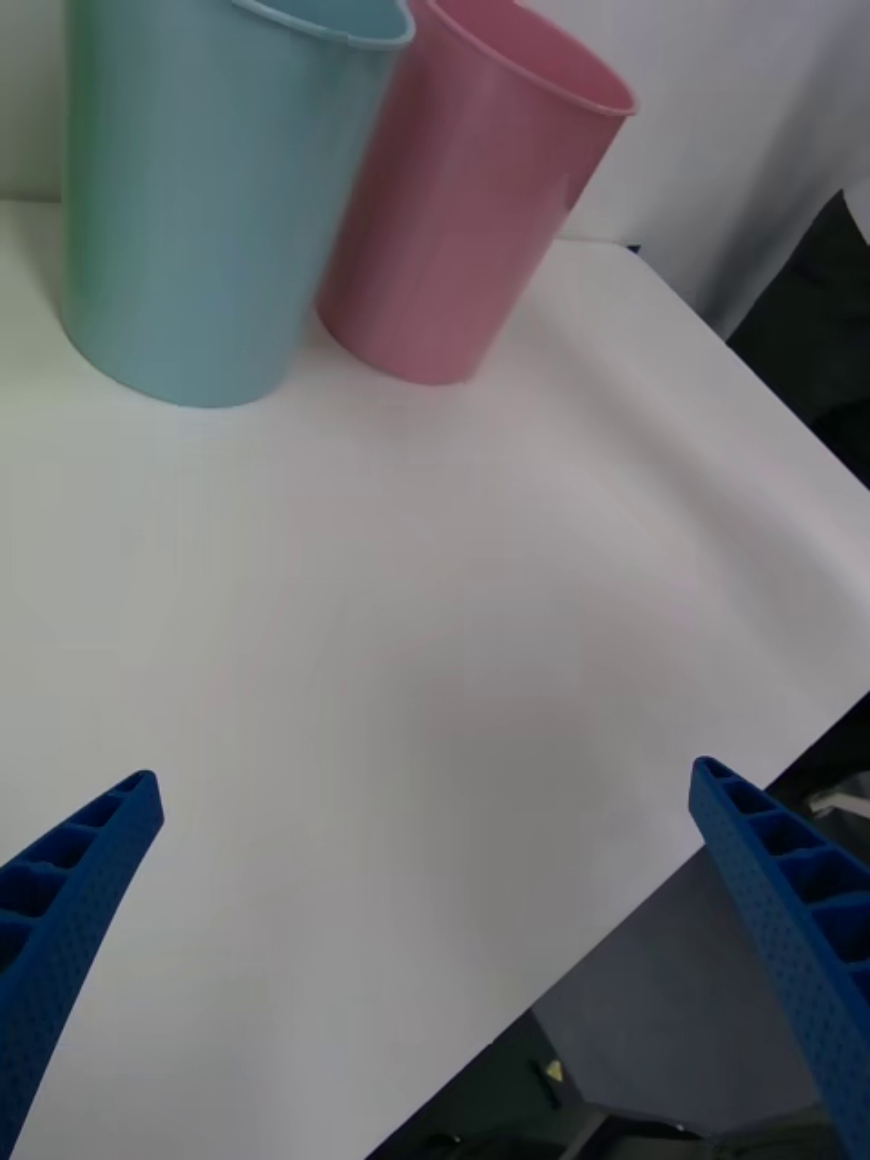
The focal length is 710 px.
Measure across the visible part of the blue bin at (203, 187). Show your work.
Actual size ≈ 13.3 cm
Edge pixels: (63, 199), (344, 203)
Size in the image = √((344 - 63)² + (203 - 199)²) = 281 px
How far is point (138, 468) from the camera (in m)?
0.374
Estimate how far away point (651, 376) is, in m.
0.728
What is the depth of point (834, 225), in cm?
96.5
